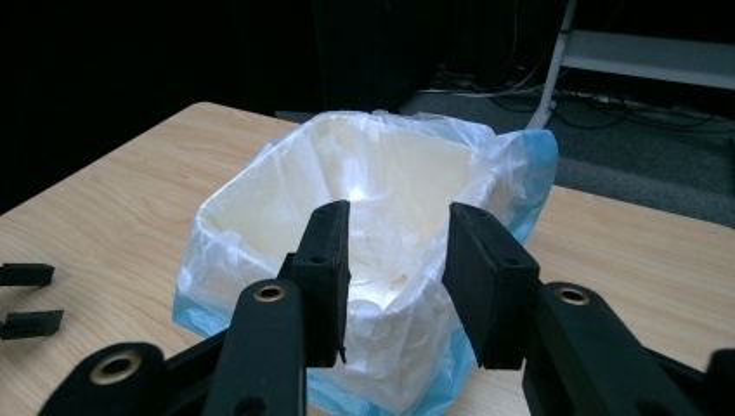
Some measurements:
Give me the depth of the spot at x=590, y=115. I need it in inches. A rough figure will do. Approximately 68in.
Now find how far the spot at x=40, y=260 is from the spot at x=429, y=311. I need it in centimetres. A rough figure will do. Approximately 47cm.
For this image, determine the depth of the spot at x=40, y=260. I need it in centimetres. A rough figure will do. Approximately 43cm.
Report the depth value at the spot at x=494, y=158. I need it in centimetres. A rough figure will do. Approximately 24cm.
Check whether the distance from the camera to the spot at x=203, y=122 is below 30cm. No.
